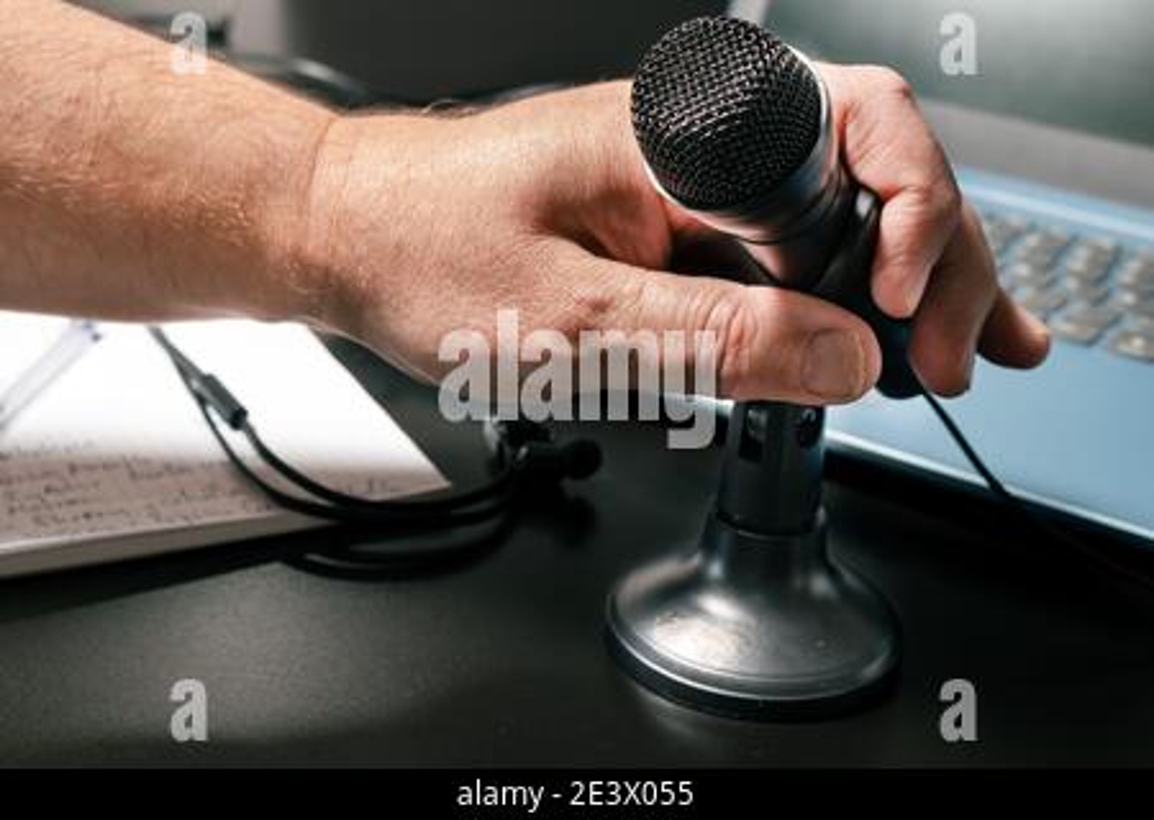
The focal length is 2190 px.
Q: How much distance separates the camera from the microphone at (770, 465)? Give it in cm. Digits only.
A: 55.2
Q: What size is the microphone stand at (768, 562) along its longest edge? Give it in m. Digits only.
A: 0.134
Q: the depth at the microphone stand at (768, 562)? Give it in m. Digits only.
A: 0.553
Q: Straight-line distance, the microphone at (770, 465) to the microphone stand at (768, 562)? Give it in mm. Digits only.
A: 25
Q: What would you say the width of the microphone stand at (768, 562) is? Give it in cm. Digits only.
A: 6.7
